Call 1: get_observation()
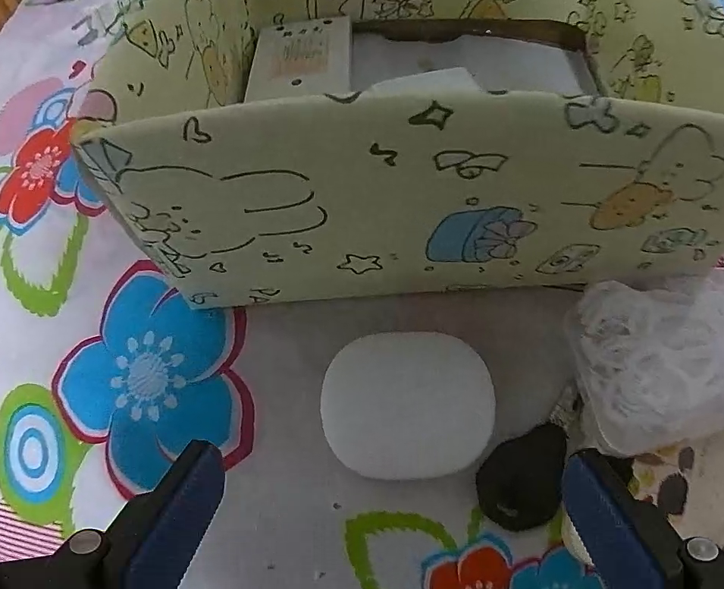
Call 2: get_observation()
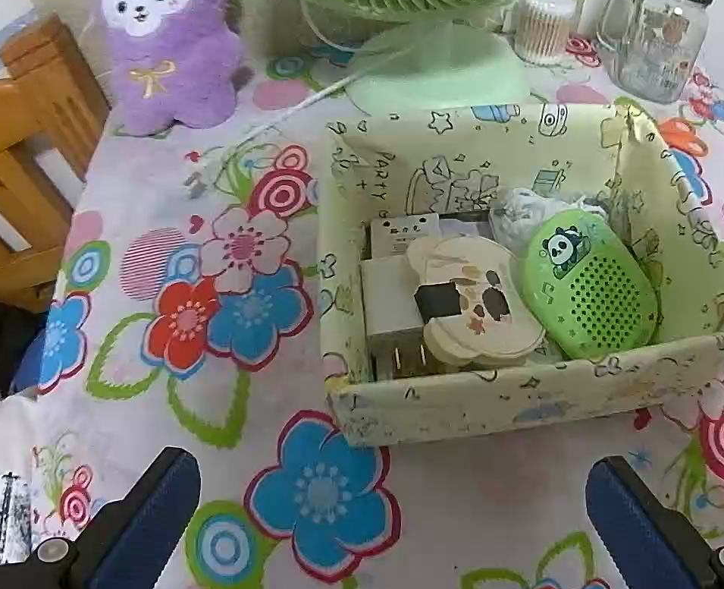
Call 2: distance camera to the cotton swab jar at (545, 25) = 37.5 cm.
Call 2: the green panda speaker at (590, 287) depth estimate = 22.4 cm.
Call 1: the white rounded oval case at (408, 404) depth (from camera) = 13.8 cm.
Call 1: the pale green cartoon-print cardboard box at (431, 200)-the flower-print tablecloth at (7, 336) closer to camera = The pale green cartoon-print cardboard box.
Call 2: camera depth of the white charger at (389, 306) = 22.8 cm.
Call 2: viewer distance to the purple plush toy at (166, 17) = 31.5 cm.
